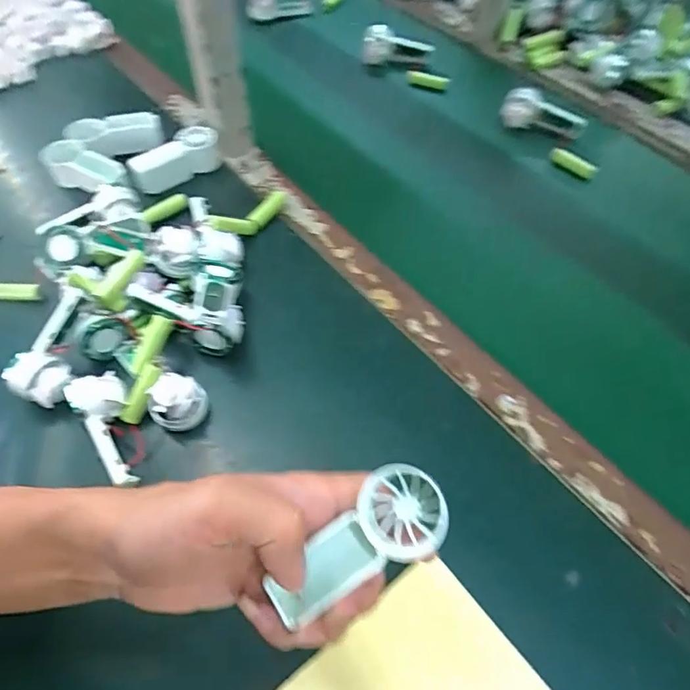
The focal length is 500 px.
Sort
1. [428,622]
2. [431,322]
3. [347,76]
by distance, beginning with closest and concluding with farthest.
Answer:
[428,622] → [431,322] → [347,76]

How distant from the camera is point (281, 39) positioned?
0.865m

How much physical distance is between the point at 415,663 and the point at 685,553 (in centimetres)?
20.9

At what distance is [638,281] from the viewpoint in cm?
49.7

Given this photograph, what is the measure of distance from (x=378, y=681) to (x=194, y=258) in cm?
36.0

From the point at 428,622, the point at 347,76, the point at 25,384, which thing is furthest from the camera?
the point at 347,76

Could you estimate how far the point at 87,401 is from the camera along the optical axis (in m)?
0.379

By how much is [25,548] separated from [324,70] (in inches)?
30.34

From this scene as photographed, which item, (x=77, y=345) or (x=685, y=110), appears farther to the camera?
(x=685, y=110)

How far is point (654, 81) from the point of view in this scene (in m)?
0.628

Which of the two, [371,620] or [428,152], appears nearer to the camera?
[371,620]

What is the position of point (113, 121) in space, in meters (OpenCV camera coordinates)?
(-0.273, -0.262, 0.591)

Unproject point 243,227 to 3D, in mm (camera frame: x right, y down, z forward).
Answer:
(-105, -121, 519)

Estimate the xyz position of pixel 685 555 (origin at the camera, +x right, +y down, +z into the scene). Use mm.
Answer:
(239, 148, 353)

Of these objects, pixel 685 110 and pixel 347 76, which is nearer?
pixel 685 110

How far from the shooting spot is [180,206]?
0.540m

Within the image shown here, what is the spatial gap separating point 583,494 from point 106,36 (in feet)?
2.894

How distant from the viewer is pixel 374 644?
30.8 centimetres

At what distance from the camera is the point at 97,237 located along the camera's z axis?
452 millimetres

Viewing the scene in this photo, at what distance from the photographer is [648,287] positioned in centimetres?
49.3

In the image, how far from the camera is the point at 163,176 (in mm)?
568

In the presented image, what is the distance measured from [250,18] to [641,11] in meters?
0.601

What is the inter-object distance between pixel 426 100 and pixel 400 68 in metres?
0.085
